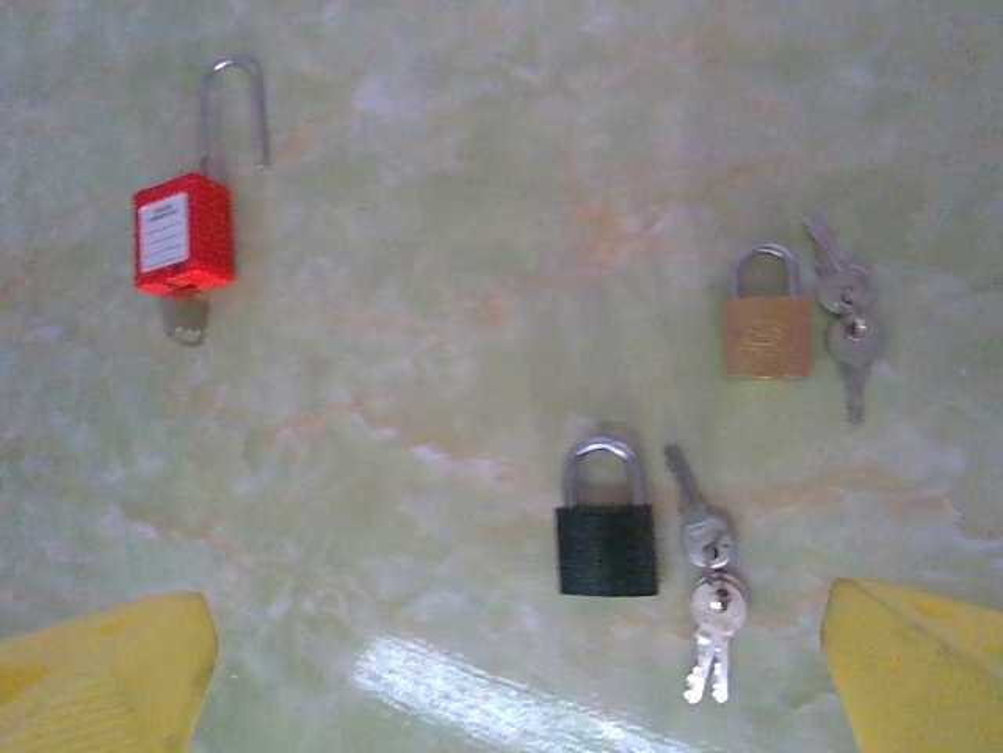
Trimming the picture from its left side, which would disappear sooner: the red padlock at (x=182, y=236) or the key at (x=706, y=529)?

the red padlock

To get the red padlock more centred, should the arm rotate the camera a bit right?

no

